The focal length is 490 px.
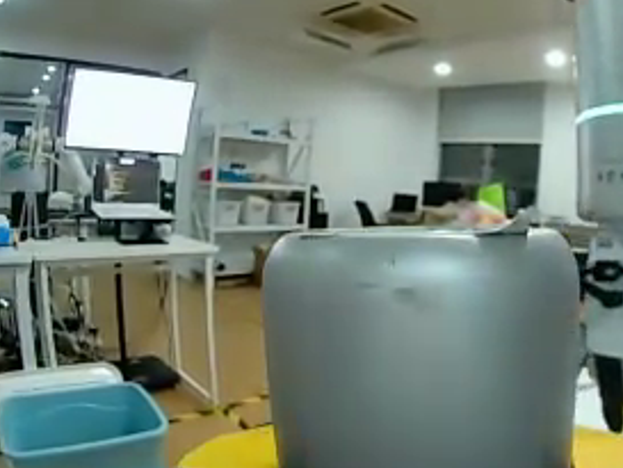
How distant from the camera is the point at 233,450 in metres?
0.097

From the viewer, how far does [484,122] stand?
5.398 m

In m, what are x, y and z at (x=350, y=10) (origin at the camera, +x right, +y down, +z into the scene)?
(0.263, -1.970, 3.954)

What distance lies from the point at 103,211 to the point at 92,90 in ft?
1.758

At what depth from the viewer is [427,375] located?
64 millimetres

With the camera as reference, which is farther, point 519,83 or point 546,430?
point 519,83

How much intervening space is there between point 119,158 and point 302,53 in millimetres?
3568

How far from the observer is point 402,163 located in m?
6.040

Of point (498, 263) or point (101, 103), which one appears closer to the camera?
point (498, 263)

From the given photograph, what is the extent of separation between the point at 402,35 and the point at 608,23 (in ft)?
14.923

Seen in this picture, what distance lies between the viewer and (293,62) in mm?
5187

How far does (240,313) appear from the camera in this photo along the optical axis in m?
3.693

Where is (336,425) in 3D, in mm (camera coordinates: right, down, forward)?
(3, 29, 69)

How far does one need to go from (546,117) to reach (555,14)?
5.943 ft

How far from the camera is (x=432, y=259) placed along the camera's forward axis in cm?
6.7

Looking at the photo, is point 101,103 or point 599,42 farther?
point 101,103

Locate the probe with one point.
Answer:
(421,368)

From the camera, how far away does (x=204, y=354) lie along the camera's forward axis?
9.196 ft
